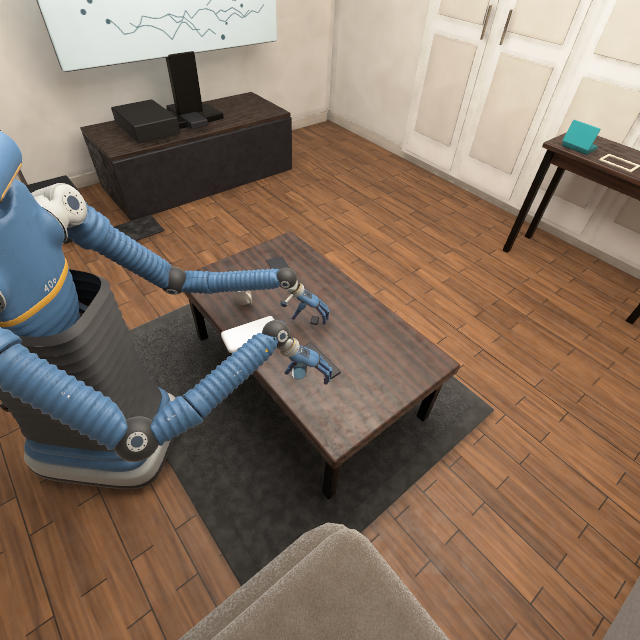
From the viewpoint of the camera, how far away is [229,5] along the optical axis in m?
2.939

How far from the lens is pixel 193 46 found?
2.946 m

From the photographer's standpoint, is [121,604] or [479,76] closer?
[121,604]

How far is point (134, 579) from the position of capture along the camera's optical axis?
1.526m

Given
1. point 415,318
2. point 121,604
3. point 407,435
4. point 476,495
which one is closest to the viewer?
point 121,604

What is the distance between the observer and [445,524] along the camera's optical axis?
1709 millimetres

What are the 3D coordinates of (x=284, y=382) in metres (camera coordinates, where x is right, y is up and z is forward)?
(-0.139, -0.245, 1.619)

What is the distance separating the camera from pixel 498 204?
11.414 feet

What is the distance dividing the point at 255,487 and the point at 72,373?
87.5 centimetres

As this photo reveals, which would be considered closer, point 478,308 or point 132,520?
point 132,520

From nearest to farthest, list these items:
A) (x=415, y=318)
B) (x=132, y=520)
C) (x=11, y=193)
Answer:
(x=11, y=193) → (x=132, y=520) → (x=415, y=318)

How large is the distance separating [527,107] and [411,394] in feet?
8.090

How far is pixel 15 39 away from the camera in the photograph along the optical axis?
2665 millimetres

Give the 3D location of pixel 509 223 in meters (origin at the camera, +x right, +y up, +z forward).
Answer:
(1.523, 0.776, 3.326)

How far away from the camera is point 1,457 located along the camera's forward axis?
182.0cm

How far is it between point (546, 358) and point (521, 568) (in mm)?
1172

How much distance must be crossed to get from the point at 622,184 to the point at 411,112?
1.973 meters

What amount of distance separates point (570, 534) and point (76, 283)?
84.15 inches

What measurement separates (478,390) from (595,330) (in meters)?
0.967

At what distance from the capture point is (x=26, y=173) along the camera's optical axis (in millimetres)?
3130

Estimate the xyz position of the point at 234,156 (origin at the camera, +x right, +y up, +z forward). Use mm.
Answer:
(-689, 1317, 3334)

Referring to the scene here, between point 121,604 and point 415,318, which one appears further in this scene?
point 415,318

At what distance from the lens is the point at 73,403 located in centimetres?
100.4
